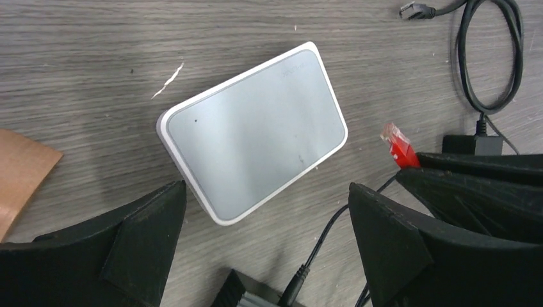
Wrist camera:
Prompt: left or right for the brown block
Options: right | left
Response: left

